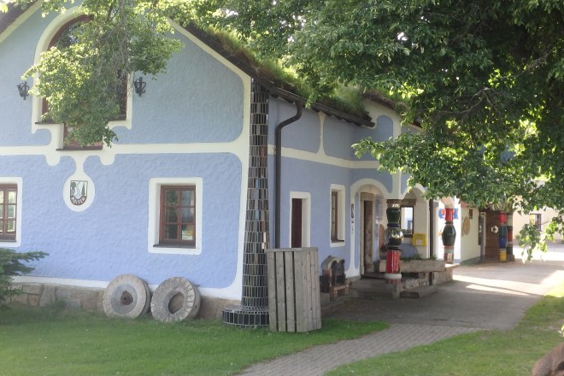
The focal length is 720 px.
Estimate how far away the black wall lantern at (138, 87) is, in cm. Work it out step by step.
Opposite edges: (139, 76), (139, 96)
Real size: about 36.8 cm
Size in pixels = 96 - 76 = 20 px
Distance = focal length * real size / size in pixels = 720 * 36.8 / 20 = 1324.8 cm
